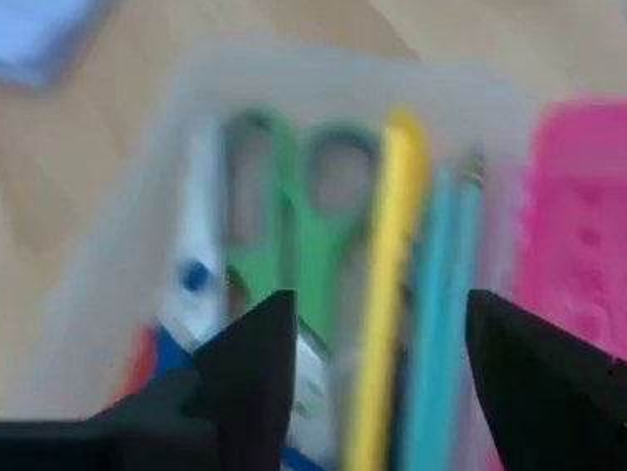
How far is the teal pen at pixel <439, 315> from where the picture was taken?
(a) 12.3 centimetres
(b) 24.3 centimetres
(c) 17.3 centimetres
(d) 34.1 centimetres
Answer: (c) 17.3 centimetres
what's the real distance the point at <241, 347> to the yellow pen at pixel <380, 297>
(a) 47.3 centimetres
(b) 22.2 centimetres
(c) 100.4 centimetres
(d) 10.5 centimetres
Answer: (d) 10.5 centimetres
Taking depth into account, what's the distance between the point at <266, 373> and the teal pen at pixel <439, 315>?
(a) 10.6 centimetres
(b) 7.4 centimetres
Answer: (a) 10.6 centimetres
